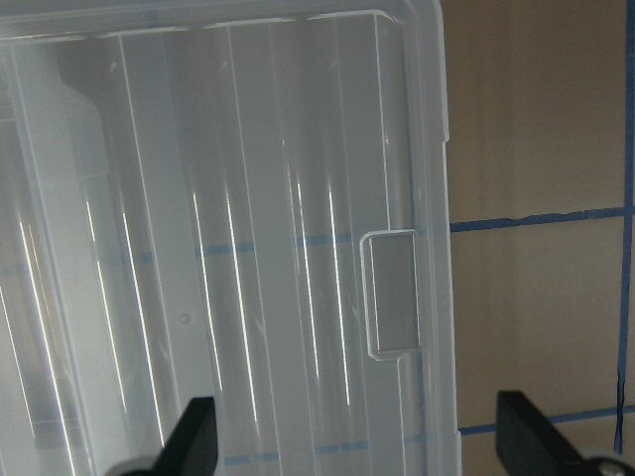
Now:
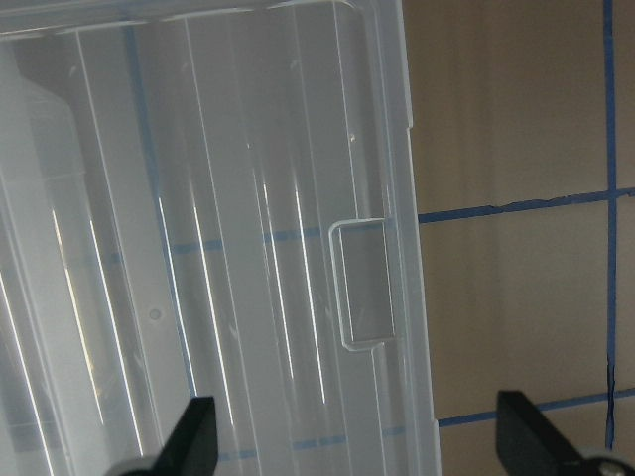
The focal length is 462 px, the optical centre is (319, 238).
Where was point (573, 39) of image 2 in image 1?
[596, 59]
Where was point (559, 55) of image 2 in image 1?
[582, 74]
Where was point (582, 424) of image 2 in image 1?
[594, 435]
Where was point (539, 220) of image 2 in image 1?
[558, 234]
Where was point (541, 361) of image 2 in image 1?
[556, 372]
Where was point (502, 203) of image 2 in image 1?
[524, 216]
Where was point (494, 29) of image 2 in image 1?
[521, 47]
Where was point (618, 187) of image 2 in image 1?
[634, 204]
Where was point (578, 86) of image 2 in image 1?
[600, 105]
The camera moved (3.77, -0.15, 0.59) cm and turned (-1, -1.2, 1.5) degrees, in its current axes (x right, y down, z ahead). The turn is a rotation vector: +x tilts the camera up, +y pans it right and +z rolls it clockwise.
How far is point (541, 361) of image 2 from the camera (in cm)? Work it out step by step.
In image 1: (556, 372)
Lens distortion: small
Without the rotation = (556, 372) rotated by (1, 1.2, -1.5) degrees = (571, 358)
Parallax in x = 571 - 541 = 30 px
Pixels from centre = 571 - 319 = 252 px
Depth = (focal length * move right - pixels from centre * move ahead) / parallax = (462 * 3.77 - 252 * 0.59) / 30 = (1741.74 - 148.68) / 30 = 1593.06 / 30 = 53.1 cm
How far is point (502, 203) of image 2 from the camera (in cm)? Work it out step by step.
In image 1: (524, 216)
Lens distortion: small
Without the rotation = (524, 216) rotated by (1, 1.2, -1.5) degrees = (535, 202)
Parallax in x = 535 - 502 = 33 px
Pixels from centre = 535 - 319 = 216 px
Depth = (focal length * move right - pixels from centre * move ahead) / parallax = (462 * 3.77 - 216 * 0.59) / 33 = (1741.74 - 127.44) / 33 = 1614.3 / 33 = 48.9 cm
